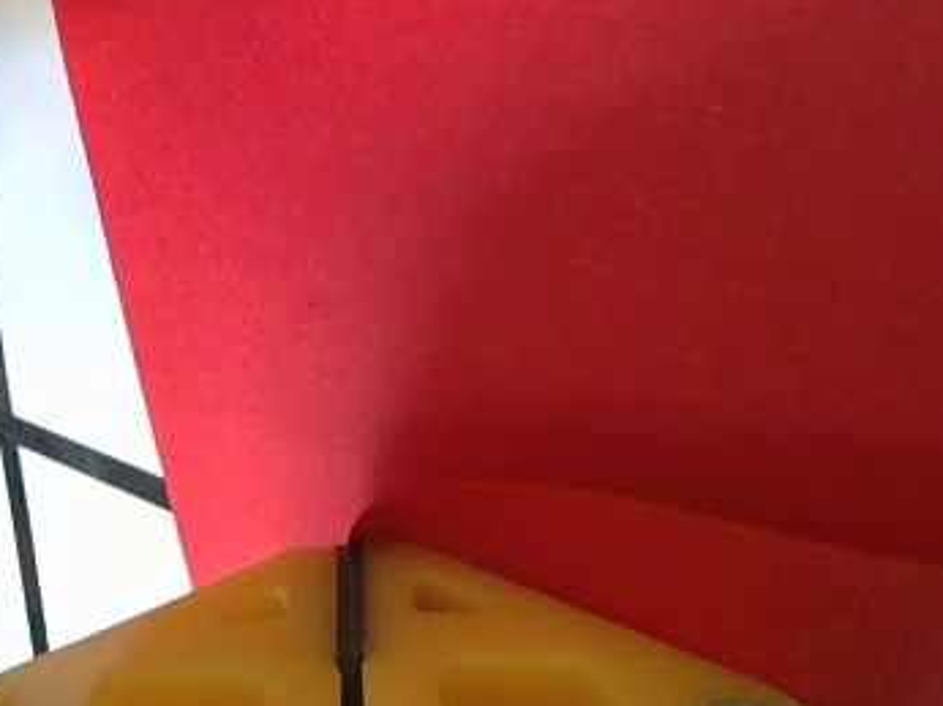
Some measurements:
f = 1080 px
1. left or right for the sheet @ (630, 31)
Right, as far as I can tell.
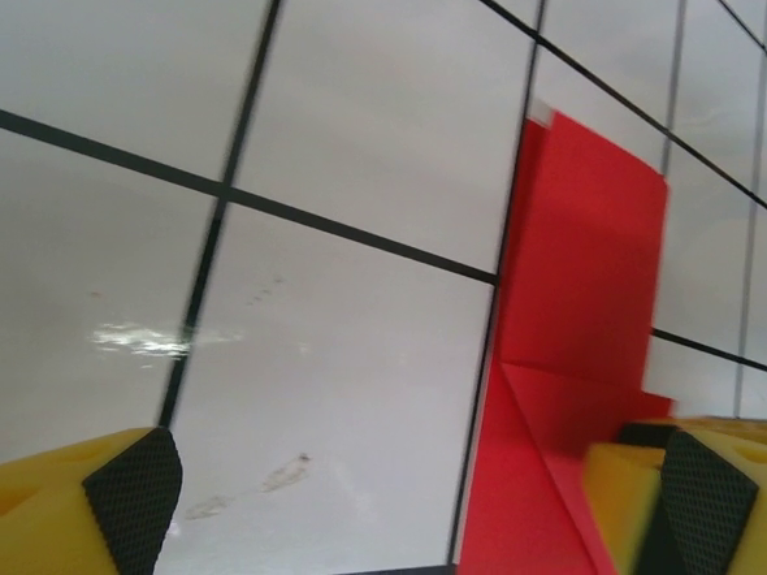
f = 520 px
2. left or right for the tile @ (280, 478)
Left, as far as I can tell.
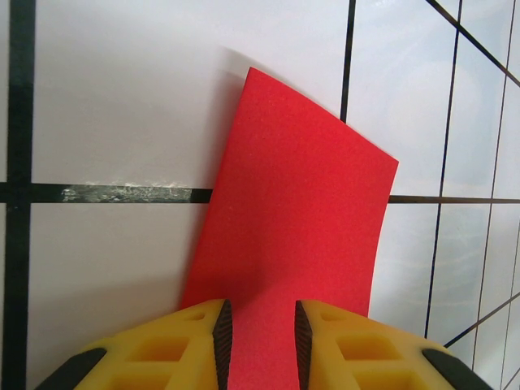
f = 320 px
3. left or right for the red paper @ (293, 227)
Right, as far as I can tell.
